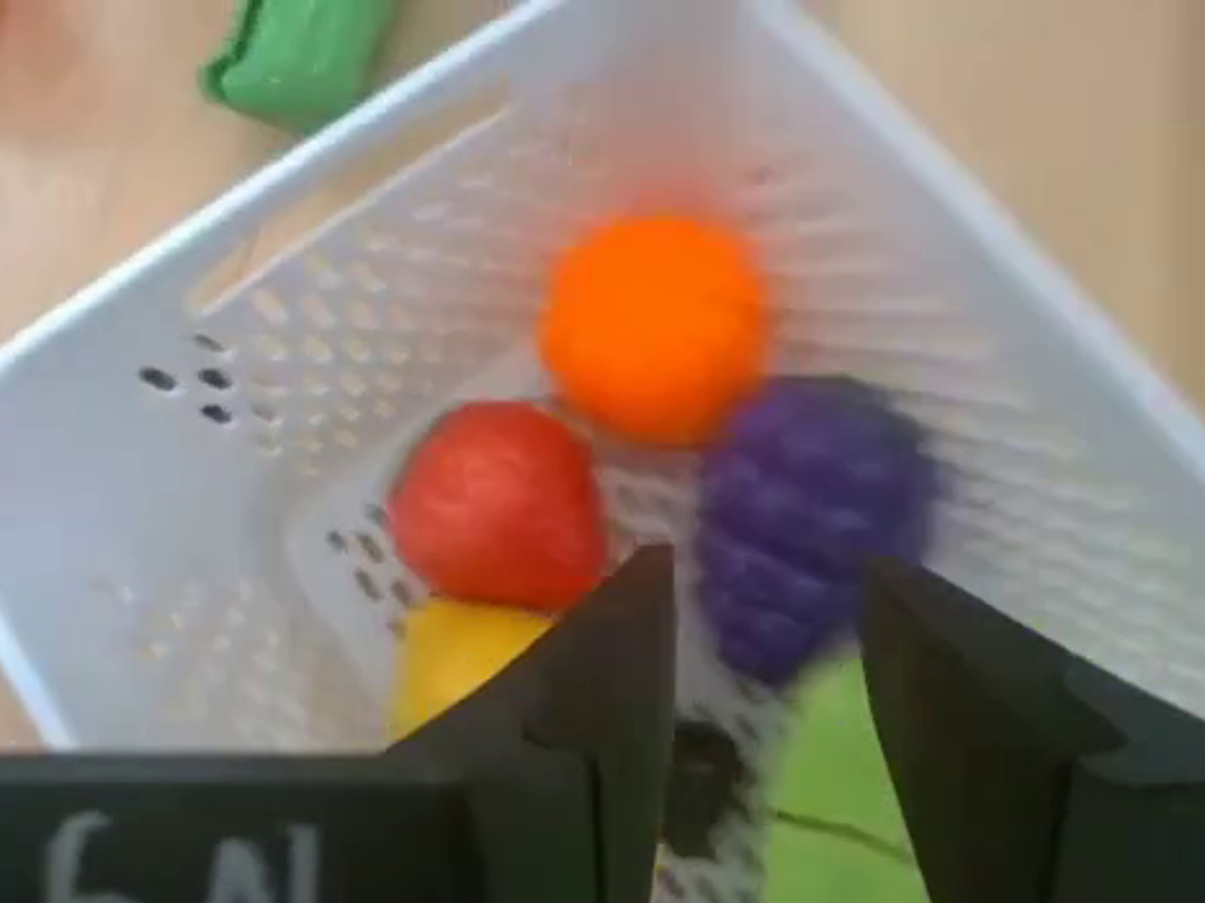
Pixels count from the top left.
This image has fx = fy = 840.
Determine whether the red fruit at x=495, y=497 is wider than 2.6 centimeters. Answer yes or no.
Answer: Yes.
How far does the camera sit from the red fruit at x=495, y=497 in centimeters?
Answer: About 15.9 centimeters.
